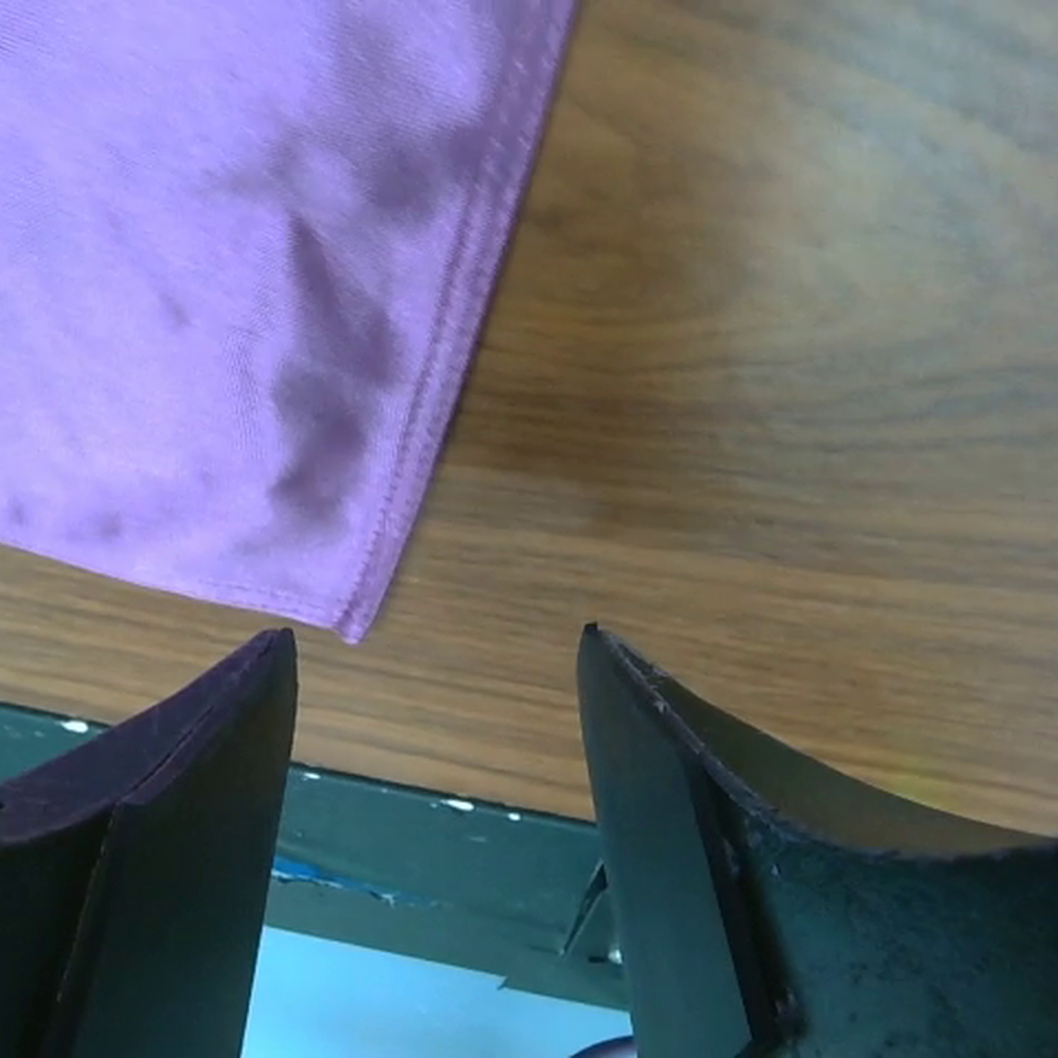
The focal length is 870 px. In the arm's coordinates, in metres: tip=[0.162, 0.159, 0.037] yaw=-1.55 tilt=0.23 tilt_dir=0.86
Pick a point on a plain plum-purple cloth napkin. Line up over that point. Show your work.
Plain plum-purple cloth napkin: pixel (104, 285)
Spot straight below the gripper: (463, 528)
Gap right in the image ≈ -0.061 m
Gap up in the image ≈ 0.048 m
Image right, in the arm's axes = (cos(yaw), sin(yaw)) = (cos(-1.55), sin(-1.55)) = (0.021, -1.000)
Image up, in the arm's axes = (-sin(yaw), cos(yaw)) = (1.000, 0.021)
Move = gap right * image right + gap up * image up = -0.061 * (0.021, -1.000) + 0.048 * (1.000, 0.021) = (0.047, 0.062) m
Goal = tip + move = (0.162, 0.159) + (0.047, 0.062) = (0.209, 0.221) m
Length of the move = sqrt(0.047^2 + 0.062^2) = 0.078 m
Lined up to begin with (within 0.02 m)? 0.078 >= 0.02, so no
